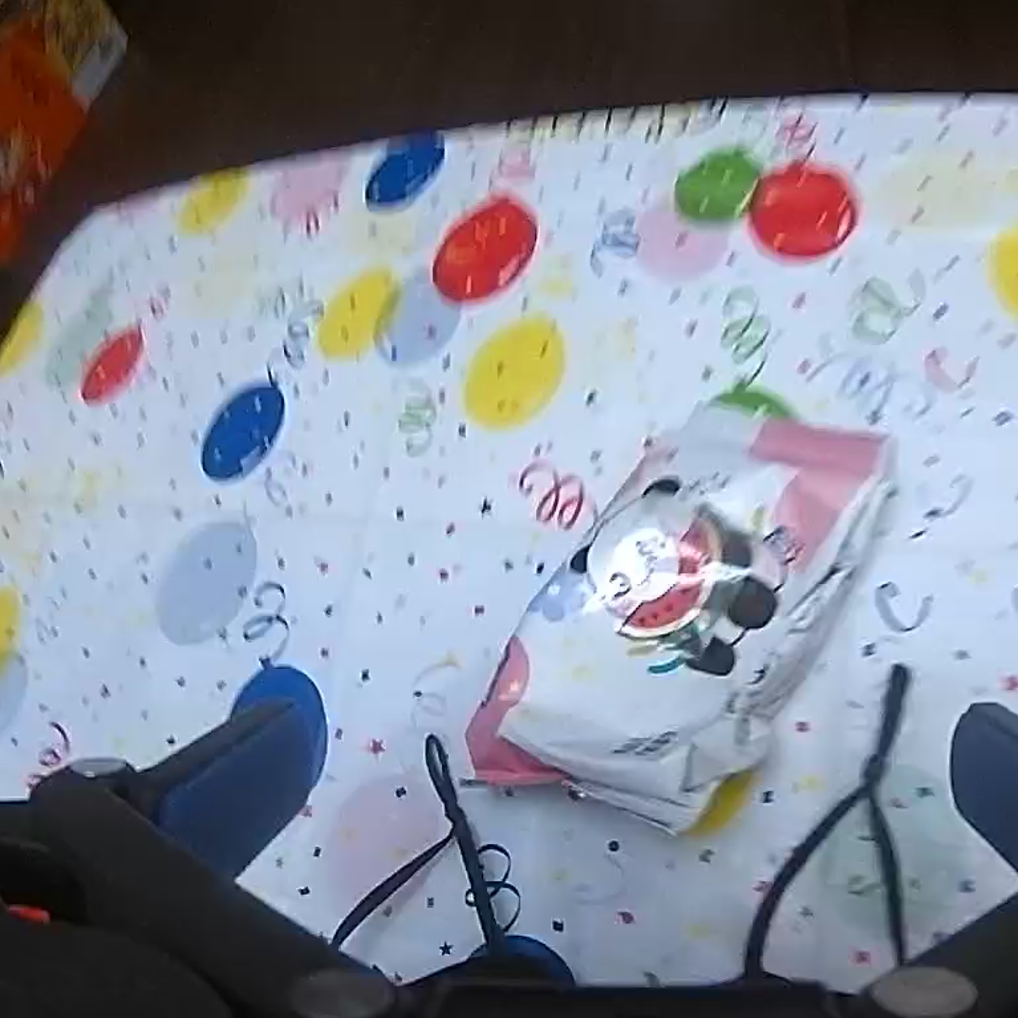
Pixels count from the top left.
Planning a pinch grasp on the panda-print packet at 639,686: how wide is it? Answer: To fit around the panda-print packet at 639,686, the fingers should spread 7.0 centimeters.
What distance separates the panda-print packet at 639,686 from the camera? Answer: The depth of the panda-print packet at 639,686 is 24.8 centimeters.
